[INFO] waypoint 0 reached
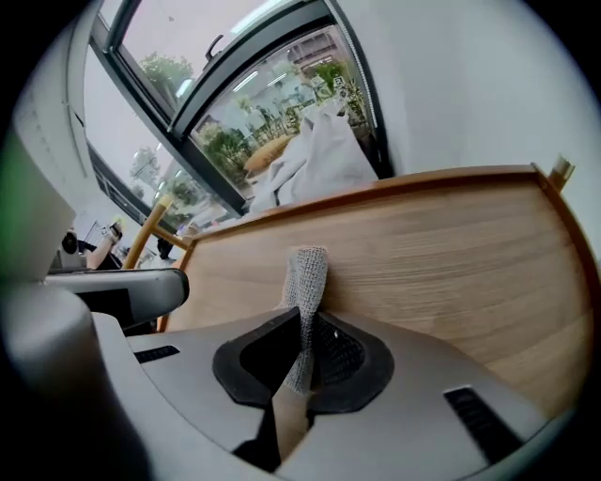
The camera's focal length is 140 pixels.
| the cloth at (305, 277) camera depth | 4 inches |
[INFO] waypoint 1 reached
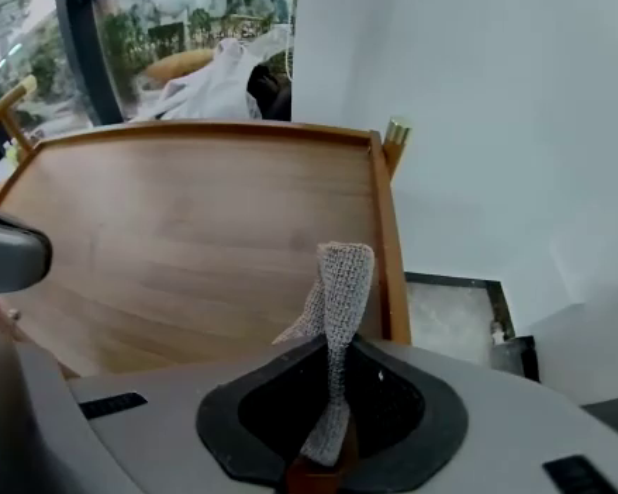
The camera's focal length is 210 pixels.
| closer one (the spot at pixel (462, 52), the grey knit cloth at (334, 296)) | the grey knit cloth at (334, 296) |
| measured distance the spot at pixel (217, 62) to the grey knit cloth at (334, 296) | 20 inches |
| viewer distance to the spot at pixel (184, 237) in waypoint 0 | 39 inches |
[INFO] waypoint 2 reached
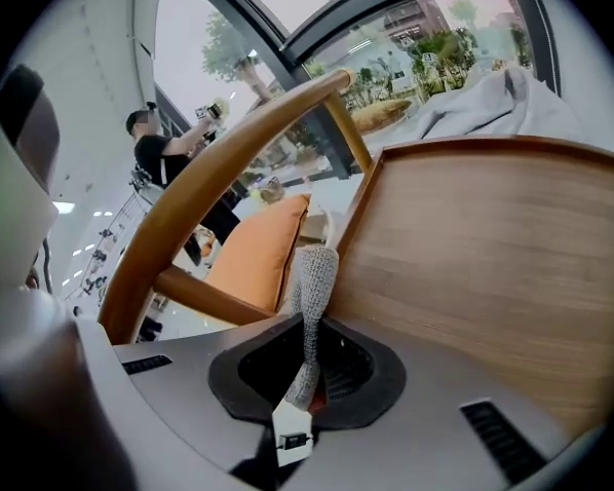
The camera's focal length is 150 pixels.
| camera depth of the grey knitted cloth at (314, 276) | 4 inches |
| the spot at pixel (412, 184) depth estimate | 6 inches |
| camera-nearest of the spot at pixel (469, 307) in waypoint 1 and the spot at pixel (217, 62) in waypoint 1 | the spot at pixel (217, 62) in waypoint 1 |
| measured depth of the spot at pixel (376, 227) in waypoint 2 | 6 inches |
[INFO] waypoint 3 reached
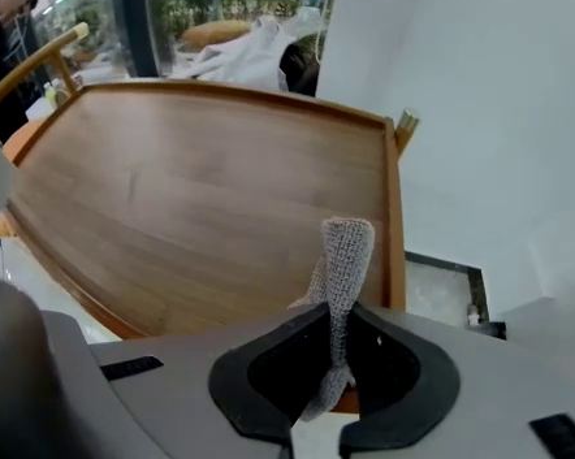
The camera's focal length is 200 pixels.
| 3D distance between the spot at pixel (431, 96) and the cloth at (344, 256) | 16 inches |
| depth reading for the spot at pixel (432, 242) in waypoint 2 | 4 inches |
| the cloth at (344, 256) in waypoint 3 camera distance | 4 inches |
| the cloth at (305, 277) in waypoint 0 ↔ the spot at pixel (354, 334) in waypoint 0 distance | 2 inches |
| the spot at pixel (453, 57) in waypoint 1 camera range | 8 inches |
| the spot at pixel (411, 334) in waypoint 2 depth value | 3 inches |
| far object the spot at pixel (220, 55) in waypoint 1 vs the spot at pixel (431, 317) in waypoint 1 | the spot at pixel (431, 317) in waypoint 1 |
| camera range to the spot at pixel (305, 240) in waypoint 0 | 6 inches |
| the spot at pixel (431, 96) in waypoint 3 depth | 10 inches |
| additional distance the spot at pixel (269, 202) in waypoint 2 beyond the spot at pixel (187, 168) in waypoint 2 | 40 inches |
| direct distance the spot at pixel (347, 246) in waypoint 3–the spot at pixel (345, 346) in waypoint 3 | 2 inches |
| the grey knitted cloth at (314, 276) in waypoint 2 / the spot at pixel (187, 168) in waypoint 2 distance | 4 inches |
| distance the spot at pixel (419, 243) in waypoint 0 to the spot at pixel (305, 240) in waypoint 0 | 4 inches |
